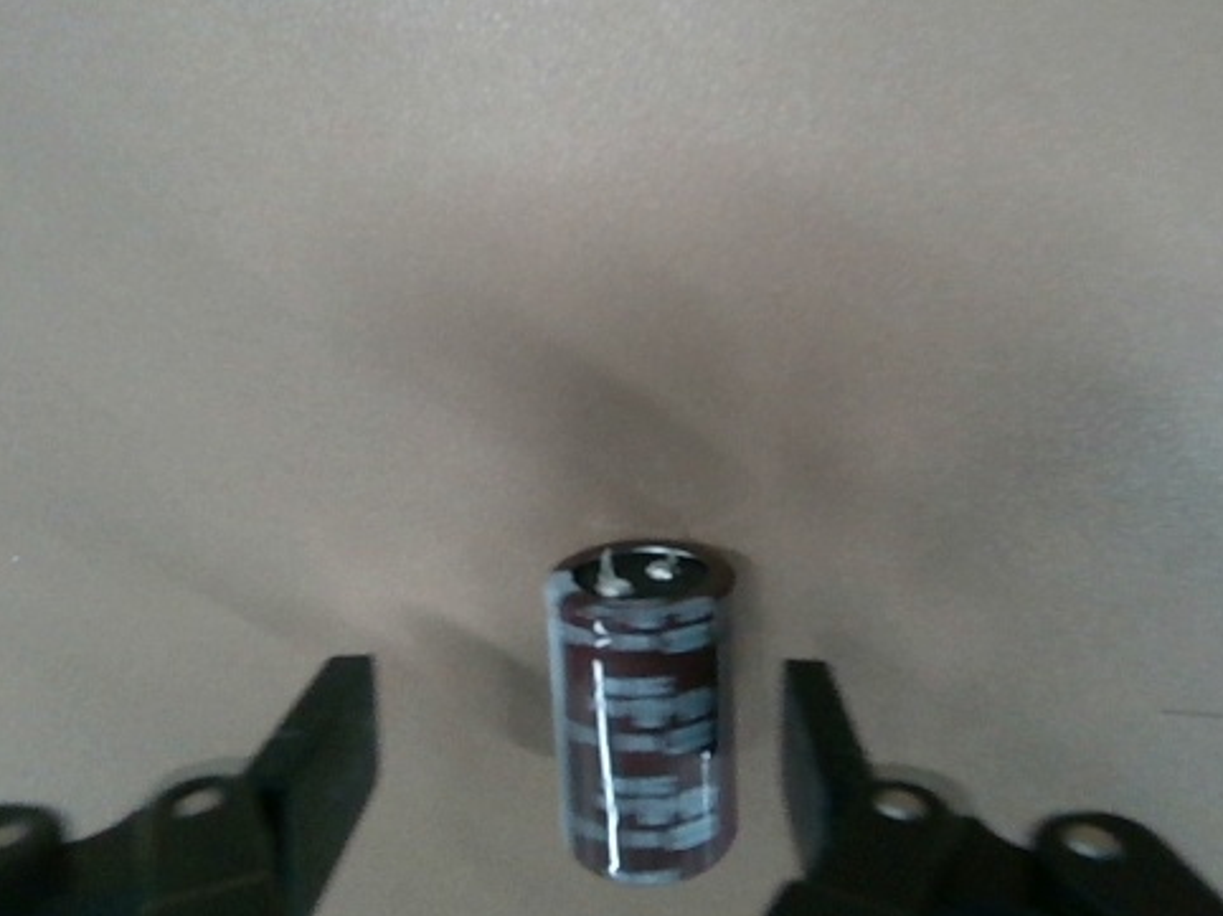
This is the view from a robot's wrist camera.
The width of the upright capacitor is 1.1 inches.
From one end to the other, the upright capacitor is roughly 2.1 inches.
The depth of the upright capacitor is 5.8 inches.
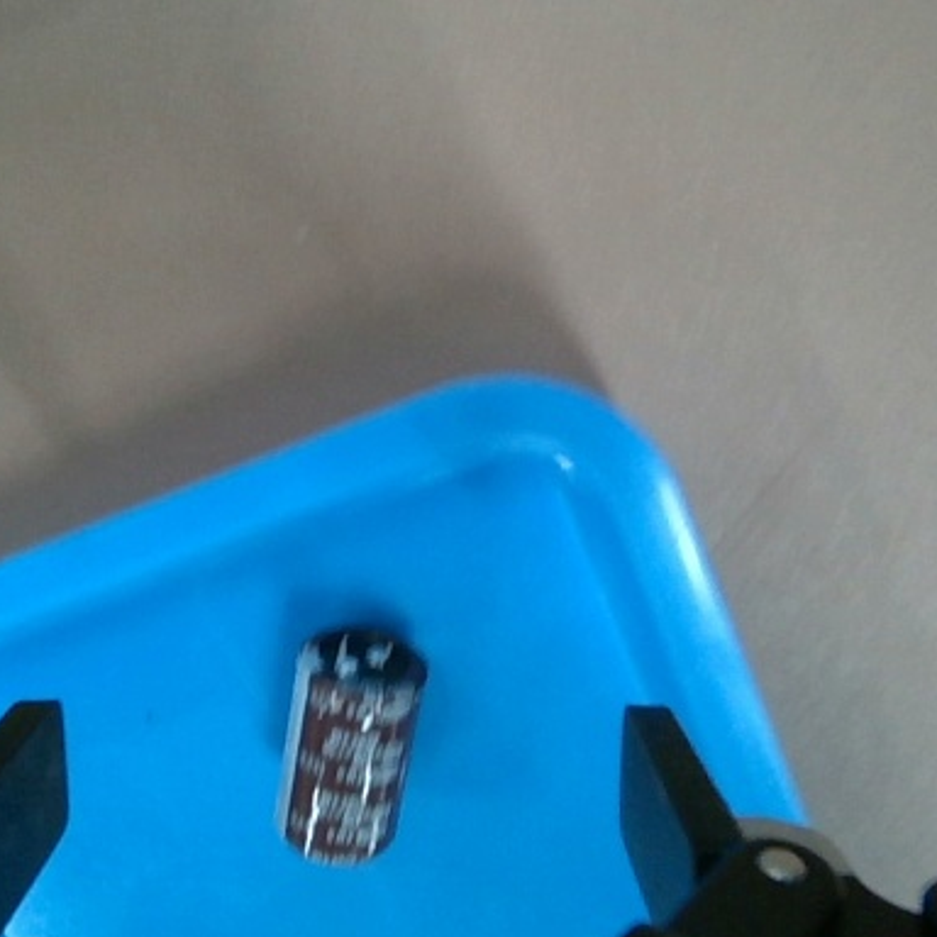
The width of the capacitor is 1.1 inches.
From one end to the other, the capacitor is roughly 2.1 inches.
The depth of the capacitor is 8.1 inches.
